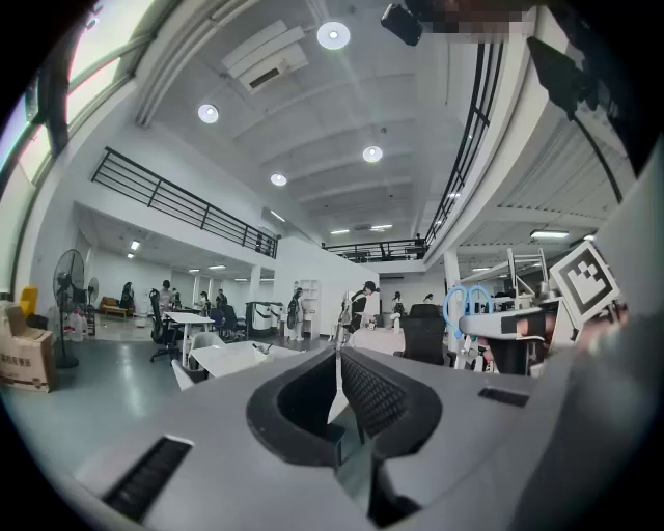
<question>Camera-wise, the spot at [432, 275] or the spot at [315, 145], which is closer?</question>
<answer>The spot at [315, 145] is nearer.</answer>
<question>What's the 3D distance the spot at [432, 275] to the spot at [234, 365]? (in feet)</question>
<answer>I get 21.2 feet.</answer>
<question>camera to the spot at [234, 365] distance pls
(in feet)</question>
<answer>The spot at [234, 365] sits about 2.5 feet away.</answer>
